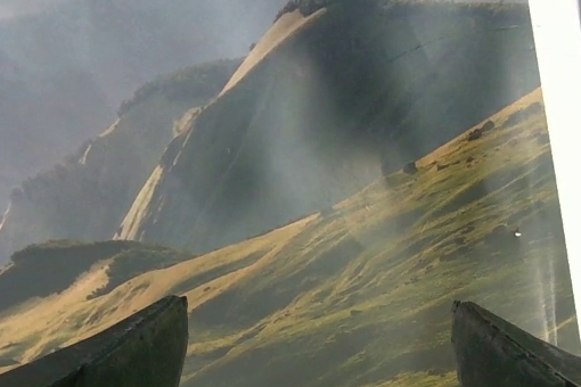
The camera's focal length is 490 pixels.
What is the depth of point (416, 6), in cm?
12.3
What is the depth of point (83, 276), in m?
0.192
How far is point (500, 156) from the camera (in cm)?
14.5
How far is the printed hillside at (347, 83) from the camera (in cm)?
14.7
